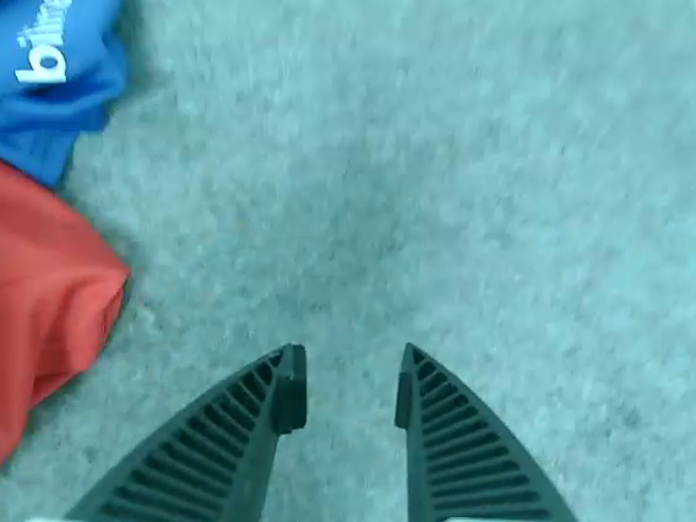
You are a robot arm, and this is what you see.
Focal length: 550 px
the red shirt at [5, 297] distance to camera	8.7 inches
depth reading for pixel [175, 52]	12.2 inches
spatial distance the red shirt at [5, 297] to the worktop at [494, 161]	10.6 inches
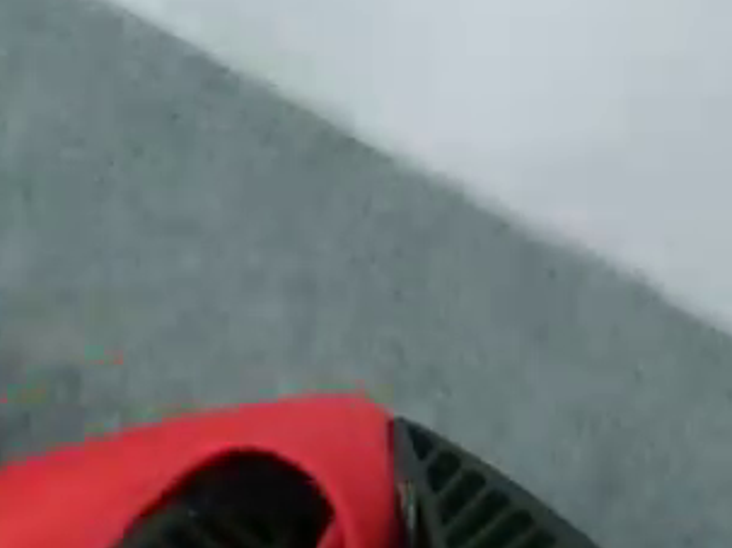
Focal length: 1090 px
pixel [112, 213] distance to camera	17.9 inches
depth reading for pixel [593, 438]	18.2 inches
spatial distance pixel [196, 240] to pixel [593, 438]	7.4 inches
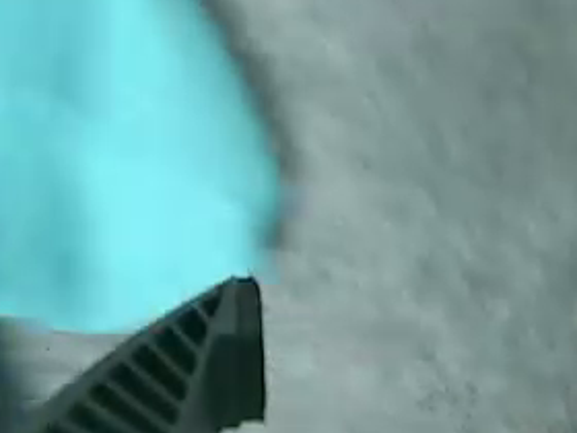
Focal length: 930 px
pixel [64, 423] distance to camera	4.0 inches
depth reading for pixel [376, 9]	10.3 inches
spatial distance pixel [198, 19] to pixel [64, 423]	5.9 inches
